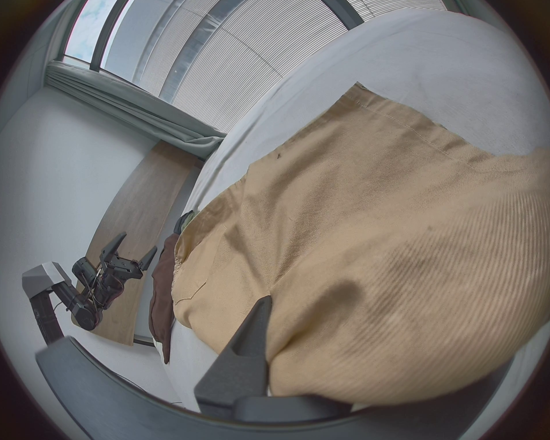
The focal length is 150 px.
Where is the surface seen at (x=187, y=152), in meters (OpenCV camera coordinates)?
(-0.792, -0.619, 1.174)

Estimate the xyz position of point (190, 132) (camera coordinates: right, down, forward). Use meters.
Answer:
(-0.674, -0.698, 0.995)

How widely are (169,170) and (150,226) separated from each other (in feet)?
1.60

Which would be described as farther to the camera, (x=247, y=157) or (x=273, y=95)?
(x=273, y=95)

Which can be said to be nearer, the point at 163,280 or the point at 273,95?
the point at 163,280

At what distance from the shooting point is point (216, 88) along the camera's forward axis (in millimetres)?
840

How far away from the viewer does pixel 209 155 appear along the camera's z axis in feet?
3.80

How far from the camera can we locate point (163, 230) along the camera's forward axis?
838mm

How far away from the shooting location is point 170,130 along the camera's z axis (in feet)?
2.99

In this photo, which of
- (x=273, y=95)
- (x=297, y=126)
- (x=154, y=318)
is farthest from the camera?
(x=273, y=95)

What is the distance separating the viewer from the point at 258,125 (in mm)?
433

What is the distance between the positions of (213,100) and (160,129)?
48.2 cm

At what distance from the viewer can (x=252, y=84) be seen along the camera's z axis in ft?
2.71

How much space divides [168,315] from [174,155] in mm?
1236

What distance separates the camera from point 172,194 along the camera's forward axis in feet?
3.16

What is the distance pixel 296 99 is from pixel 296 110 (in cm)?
7.8

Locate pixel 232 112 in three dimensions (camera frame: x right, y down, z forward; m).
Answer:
(-0.339, -0.857, 1.009)

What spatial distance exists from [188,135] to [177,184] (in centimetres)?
41.2

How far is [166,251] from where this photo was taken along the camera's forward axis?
46.8 cm

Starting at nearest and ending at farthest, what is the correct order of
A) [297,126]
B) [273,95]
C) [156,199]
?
[297,126] < [273,95] < [156,199]

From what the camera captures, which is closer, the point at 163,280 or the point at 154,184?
the point at 163,280

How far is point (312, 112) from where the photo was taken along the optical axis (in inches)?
8.86

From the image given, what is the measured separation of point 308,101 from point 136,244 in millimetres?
1068
